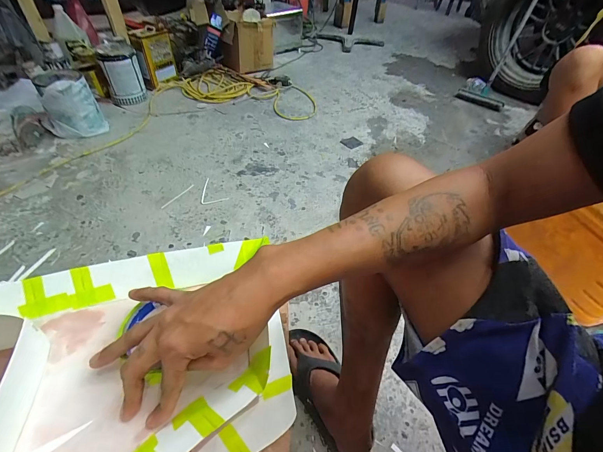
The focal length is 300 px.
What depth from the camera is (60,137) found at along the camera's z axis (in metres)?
1.20

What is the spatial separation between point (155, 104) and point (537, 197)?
1.58 m

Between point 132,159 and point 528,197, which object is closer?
point 528,197

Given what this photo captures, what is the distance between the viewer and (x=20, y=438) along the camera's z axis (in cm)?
24.9

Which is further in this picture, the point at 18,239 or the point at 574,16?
the point at 574,16

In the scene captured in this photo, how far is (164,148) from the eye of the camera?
1194 millimetres

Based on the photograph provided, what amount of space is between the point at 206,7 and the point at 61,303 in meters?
1.88

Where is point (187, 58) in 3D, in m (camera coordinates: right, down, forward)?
(-0.624, -0.913, 1.649)

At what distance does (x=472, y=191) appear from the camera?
28.2cm

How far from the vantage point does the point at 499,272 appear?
1.068ft

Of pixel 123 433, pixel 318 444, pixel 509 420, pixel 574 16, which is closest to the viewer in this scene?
pixel 123 433

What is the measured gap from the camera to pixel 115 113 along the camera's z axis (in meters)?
1.35

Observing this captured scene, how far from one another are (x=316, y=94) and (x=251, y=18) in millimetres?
575

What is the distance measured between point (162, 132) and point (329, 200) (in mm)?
803

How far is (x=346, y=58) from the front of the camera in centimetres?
204.6

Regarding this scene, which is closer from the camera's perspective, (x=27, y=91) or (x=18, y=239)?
(x=18, y=239)

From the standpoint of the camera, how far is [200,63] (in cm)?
169.0

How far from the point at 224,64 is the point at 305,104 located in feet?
1.95

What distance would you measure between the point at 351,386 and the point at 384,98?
1581 mm

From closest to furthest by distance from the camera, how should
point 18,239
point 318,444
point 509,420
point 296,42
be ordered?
point 509,420 → point 318,444 → point 18,239 → point 296,42

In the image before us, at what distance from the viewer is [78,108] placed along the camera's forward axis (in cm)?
114.8

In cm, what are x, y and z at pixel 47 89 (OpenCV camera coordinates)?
(-90.7, -48.7, 107.9)

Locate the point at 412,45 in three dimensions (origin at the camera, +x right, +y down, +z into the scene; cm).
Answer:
(87.5, -142.8, 238.6)
